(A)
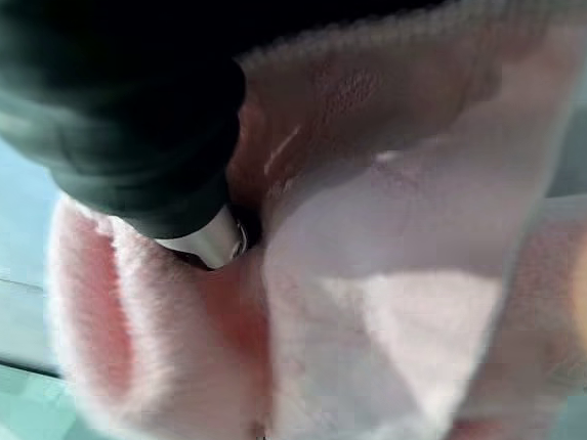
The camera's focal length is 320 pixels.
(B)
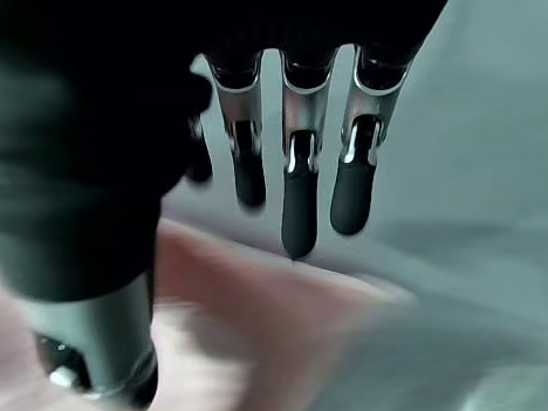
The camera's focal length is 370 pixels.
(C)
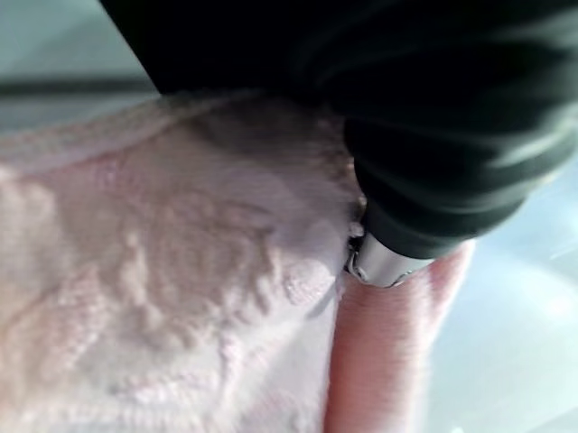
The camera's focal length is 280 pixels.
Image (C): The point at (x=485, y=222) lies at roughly 8.1 centimeters from the camera.
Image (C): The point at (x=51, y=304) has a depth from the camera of 11.8 centimeters.
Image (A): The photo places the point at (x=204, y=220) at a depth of 9.7 centimeters.
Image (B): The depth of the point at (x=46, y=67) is 4.6 centimeters.
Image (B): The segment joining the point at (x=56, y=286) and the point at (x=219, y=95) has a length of 8.7 centimeters.
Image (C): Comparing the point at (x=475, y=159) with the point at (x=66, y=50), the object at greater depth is the point at (x=66, y=50).
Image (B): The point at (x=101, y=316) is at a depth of 7.1 centimeters.
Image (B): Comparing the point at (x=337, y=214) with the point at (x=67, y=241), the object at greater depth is the point at (x=337, y=214).
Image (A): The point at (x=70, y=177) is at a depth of 9.2 centimeters.
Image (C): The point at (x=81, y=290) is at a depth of 12.1 centimeters.
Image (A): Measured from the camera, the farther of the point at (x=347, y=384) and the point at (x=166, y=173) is the point at (x=347, y=384).
